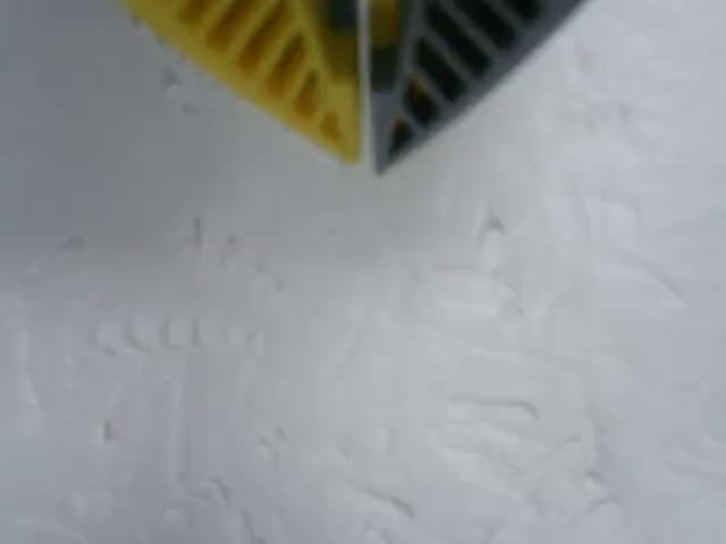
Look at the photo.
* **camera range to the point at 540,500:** 146 mm
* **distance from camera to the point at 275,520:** 146 mm
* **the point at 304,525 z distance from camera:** 146 mm
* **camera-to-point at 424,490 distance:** 148 mm
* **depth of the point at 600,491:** 147 mm
